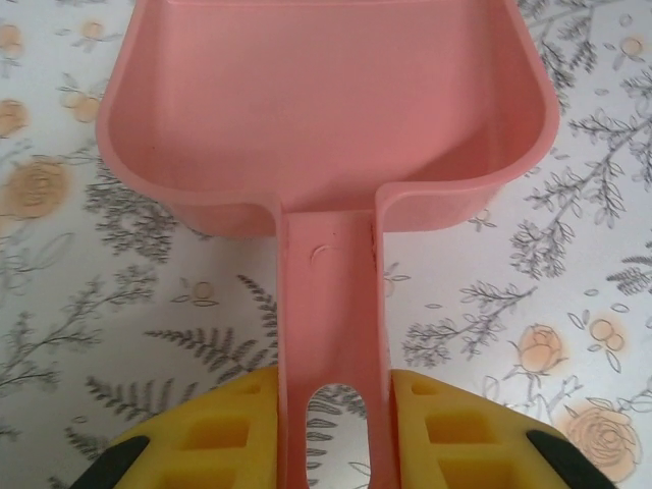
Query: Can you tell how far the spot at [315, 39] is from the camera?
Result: 14.7cm from the camera.
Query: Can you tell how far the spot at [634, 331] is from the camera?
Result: 15.5cm from the camera.
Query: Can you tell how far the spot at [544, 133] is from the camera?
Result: 10.2cm from the camera.
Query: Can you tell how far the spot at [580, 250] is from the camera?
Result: 16.2cm from the camera.
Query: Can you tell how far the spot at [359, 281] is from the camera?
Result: 9.2cm from the camera.
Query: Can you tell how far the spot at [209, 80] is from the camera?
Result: 14.4cm from the camera.
